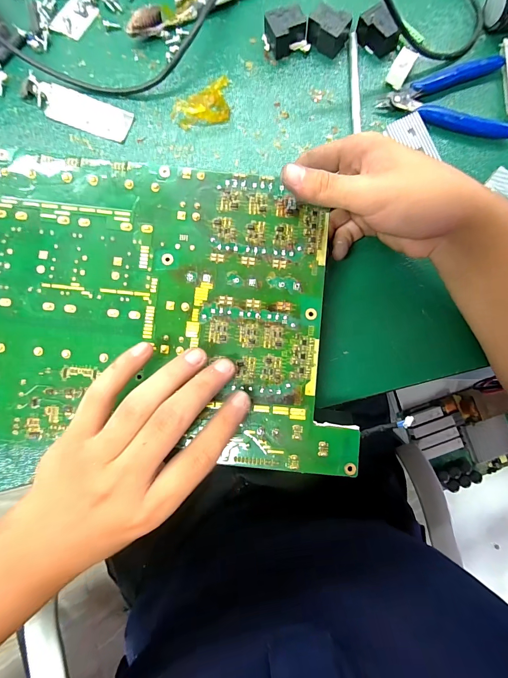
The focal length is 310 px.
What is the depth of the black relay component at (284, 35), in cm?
27.8
